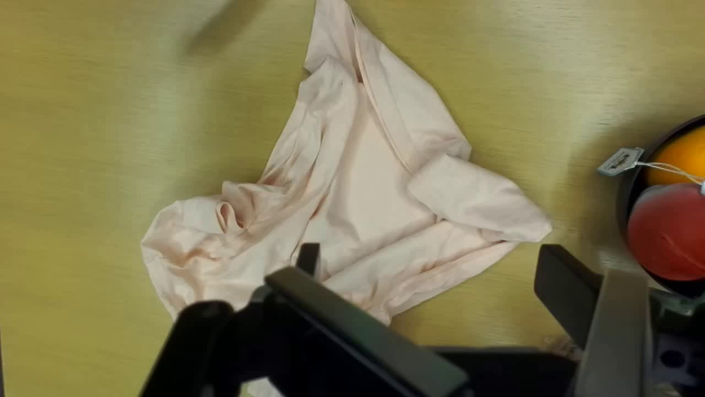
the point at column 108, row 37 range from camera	47.9 centimetres
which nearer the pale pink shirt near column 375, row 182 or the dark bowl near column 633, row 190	the dark bowl
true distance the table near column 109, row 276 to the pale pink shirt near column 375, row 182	37.7 centimetres
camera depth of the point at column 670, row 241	31.2 centimetres
